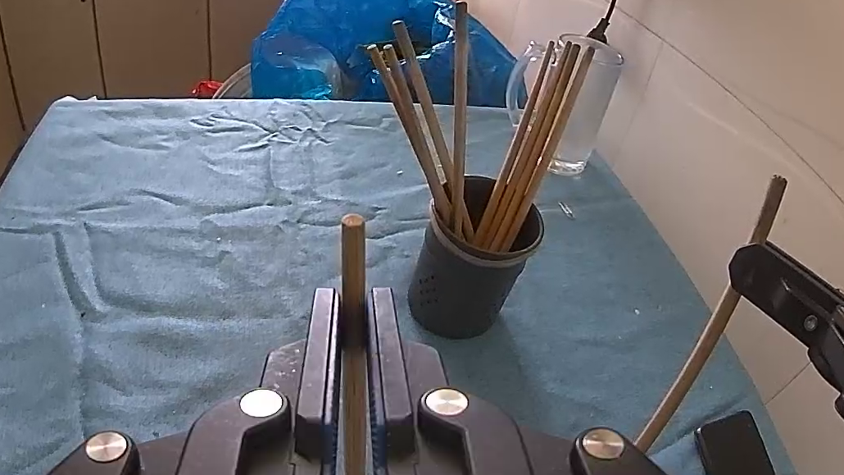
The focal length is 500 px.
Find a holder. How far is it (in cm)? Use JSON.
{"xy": [476, 273], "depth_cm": 31.9}
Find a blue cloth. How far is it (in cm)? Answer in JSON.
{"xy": [196, 248], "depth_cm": 40.7}
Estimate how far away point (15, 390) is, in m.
0.269
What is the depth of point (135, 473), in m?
0.062
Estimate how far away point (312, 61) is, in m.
0.827
